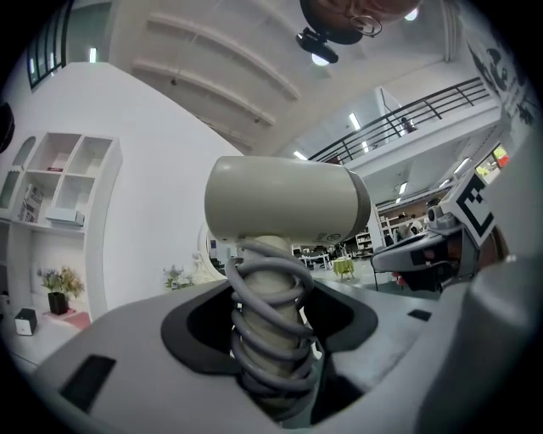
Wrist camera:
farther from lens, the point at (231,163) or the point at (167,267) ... The point at (167,267).
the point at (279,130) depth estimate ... 4.347 metres.
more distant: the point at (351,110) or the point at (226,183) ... The point at (351,110).
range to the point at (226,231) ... 0.099 metres.
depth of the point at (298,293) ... 0.085 metres.
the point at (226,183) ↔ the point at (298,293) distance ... 0.097 metres.
